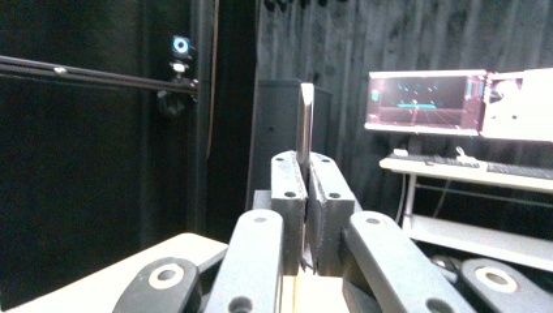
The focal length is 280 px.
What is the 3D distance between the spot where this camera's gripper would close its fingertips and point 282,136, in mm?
1539

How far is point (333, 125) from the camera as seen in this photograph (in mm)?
2132

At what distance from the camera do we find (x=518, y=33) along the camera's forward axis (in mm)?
1562

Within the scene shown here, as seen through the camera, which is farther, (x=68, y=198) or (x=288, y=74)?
(x=288, y=74)

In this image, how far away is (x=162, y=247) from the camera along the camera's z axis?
0.67m

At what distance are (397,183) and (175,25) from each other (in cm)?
167.0

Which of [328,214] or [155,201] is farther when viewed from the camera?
[155,201]

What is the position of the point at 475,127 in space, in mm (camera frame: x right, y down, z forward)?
(1076, -157, 1519)

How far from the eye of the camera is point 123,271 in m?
0.56

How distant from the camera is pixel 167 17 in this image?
143.4 cm

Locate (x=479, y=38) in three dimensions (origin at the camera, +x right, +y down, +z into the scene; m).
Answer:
(1.198, -0.695, 1.657)

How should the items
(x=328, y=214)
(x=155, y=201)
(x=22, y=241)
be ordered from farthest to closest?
(x=155, y=201)
(x=22, y=241)
(x=328, y=214)

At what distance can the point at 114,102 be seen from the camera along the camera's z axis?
123.1cm

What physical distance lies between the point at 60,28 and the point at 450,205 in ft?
7.11

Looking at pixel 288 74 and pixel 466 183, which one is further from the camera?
pixel 288 74

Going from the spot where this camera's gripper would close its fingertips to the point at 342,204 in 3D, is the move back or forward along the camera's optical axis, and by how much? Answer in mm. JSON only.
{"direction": "back", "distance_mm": 36}

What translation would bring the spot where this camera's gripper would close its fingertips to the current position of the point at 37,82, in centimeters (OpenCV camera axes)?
(-86.2, -26.9, 89.2)

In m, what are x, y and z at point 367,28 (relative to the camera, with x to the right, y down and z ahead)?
(0.638, -0.898, 1.976)

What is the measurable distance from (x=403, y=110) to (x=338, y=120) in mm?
515

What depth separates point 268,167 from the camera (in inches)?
66.50

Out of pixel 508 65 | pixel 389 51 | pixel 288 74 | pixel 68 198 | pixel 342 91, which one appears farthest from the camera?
pixel 288 74

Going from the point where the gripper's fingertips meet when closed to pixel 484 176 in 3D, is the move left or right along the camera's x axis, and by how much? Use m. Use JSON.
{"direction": "right", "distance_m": 0.900}

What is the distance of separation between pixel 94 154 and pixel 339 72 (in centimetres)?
165.3

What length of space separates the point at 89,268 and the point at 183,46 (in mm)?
1110

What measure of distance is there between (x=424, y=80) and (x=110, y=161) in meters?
1.70

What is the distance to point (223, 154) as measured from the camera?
157.9 centimetres

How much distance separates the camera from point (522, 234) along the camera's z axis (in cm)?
156.8
